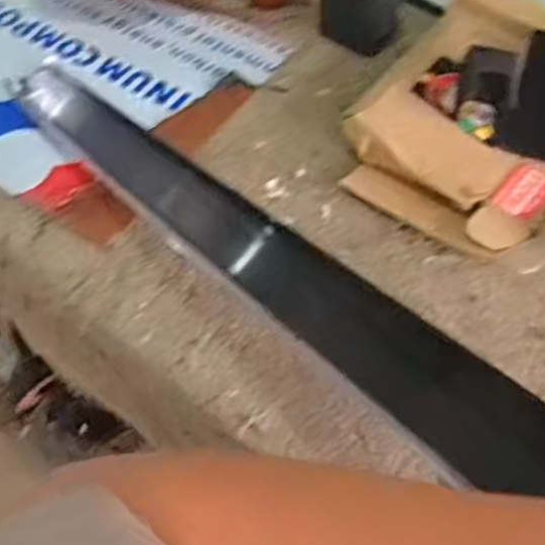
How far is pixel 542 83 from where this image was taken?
844 millimetres

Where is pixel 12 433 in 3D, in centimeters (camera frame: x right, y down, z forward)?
(-52.2, 32.4, 146.5)

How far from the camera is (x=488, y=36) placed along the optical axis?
0.918m

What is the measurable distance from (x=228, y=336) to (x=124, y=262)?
0.161 meters

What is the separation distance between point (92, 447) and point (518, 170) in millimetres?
932

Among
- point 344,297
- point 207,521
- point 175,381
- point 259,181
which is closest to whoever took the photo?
point 207,521

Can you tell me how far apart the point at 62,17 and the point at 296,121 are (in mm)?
391

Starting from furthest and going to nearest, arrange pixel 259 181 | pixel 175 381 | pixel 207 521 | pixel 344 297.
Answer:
pixel 259 181 > pixel 175 381 > pixel 344 297 > pixel 207 521

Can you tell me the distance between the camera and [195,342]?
76.9 centimetres

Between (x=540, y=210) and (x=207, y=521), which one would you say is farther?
(x=540, y=210)

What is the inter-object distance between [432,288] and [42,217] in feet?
1.511

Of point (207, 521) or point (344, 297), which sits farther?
point (344, 297)

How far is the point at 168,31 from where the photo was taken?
103.3cm

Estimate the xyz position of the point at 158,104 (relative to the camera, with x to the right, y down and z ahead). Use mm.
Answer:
(-150, -222, 964)

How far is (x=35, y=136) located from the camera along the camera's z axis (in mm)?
925

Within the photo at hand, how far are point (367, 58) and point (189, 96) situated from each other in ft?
0.792

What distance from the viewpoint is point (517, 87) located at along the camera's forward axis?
2.766 ft

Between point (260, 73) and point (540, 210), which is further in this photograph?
point (260, 73)

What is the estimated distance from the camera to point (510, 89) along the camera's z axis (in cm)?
84.7

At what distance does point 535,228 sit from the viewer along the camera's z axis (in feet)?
2.683

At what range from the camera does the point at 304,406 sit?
0.734 meters

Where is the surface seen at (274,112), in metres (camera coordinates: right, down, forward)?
(0.002, -0.209, 0.955)

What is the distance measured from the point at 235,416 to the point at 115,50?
570 millimetres
